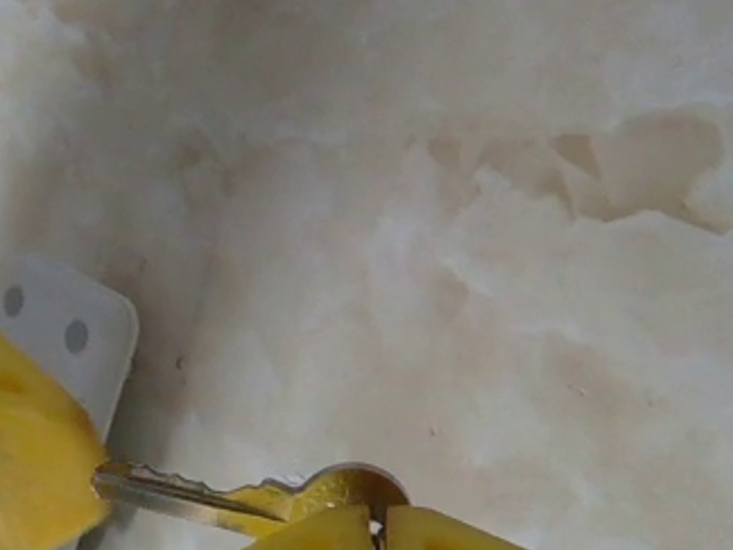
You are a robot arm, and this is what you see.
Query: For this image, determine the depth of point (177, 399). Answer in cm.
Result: 28.6 cm
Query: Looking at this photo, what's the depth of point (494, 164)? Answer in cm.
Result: 22.8 cm
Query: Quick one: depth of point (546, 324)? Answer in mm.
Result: 218 mm
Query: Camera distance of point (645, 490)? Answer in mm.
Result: 202 mm
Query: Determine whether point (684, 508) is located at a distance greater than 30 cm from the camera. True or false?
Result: false
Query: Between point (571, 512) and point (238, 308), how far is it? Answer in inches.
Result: 4.6 in
